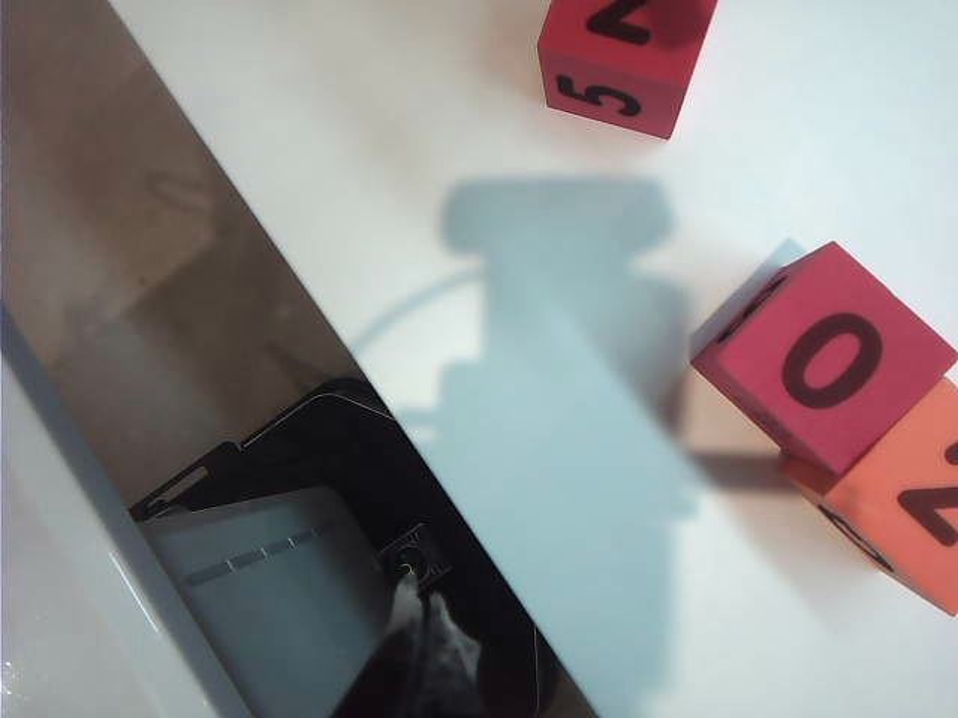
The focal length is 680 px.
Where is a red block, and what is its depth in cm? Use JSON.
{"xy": [617, 60], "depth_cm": 22.1}
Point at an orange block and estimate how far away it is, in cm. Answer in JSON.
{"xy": [892, 504], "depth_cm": 20.4}
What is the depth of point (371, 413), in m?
0.928
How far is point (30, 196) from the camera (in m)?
1.149
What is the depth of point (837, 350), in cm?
20.9
